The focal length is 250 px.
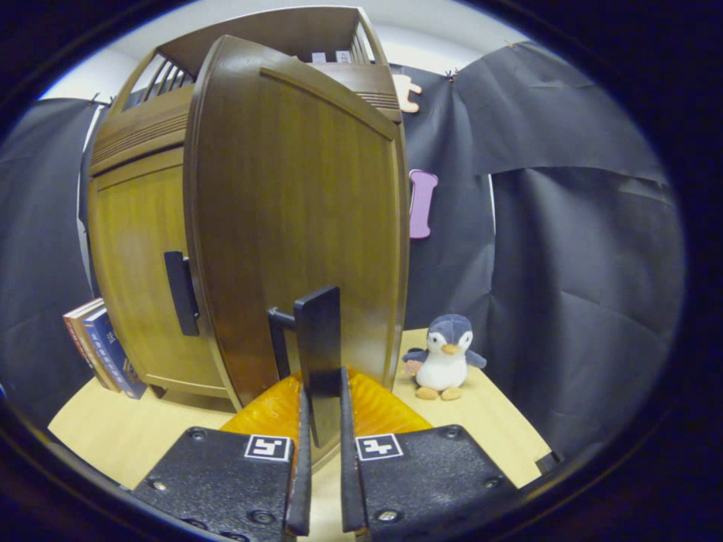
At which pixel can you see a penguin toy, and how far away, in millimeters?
(445, 357), 466 millimeters

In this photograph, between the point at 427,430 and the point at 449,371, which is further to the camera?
the point at 449,371

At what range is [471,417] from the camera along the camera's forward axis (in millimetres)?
394

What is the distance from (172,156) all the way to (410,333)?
35.47 inches

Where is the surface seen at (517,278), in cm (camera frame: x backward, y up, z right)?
(-79.7, -2.6, 61.5)

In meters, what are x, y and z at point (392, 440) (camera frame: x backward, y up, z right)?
(-0.062, -0.065, 0.014)

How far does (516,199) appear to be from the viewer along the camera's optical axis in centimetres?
73.6

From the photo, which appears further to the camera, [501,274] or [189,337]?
[501,274]

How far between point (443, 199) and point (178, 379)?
1.098 meters

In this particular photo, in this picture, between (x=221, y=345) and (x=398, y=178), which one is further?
(x=398, y=178)

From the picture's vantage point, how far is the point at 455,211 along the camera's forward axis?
3.091 ft

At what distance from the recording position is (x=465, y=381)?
1.725 ft

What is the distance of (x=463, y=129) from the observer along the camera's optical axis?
868mm

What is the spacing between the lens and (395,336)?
0.373m

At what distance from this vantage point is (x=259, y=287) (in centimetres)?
14.3

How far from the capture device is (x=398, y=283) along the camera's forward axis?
0.347m

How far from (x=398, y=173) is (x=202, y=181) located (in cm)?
27.1

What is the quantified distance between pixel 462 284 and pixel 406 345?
0.446 m
